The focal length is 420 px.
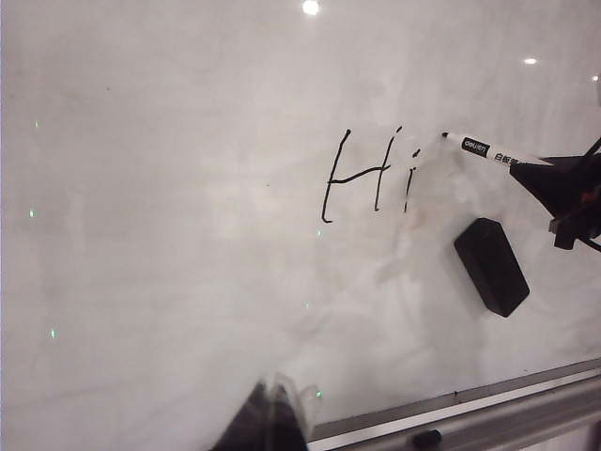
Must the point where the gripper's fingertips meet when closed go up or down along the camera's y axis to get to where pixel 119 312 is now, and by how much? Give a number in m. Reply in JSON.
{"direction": "down", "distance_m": 0.031}

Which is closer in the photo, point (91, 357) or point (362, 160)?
point (91, 357)

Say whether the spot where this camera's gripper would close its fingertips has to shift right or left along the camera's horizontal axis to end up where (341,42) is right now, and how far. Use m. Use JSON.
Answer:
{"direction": "right", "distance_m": 0.037}

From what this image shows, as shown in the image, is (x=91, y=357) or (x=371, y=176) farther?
(x=371, y=176)

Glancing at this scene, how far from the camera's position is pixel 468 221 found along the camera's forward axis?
0.484m

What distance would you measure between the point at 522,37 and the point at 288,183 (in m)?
0.300

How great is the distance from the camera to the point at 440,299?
0.498 meters

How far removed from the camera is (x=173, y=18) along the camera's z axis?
0.308 meters

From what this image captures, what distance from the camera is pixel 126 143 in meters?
0.315

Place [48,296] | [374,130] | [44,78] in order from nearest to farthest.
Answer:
[44,78] → [48,296] → [374,130]

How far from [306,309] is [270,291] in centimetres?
4.5

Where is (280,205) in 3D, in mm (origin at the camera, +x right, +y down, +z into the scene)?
(-25, -19, 380)

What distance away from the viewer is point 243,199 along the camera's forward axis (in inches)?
14.33

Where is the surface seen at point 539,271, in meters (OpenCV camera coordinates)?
(0.303, 0.058, 0.562)

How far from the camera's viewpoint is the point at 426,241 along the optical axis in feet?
1.525

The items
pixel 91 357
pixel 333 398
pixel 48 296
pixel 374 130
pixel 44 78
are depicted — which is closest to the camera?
pixel 44 78

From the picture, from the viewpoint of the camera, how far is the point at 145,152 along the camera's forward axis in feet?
1.057

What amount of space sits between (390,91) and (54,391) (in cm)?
38.3

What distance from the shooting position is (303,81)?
36.0 centimetres

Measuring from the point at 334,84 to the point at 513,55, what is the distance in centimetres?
21.5

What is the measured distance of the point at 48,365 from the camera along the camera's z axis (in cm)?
33.3

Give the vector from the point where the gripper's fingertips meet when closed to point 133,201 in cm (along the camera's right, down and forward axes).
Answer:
(-12.5, -5.7, 23.3)

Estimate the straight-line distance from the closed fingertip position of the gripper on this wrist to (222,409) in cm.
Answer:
35.0

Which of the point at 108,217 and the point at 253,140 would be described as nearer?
the point at 108,217

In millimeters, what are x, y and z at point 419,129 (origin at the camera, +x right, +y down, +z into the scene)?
(110, -97, 423)

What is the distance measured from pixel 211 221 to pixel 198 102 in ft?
0.312

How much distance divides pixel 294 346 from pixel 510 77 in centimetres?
36.2
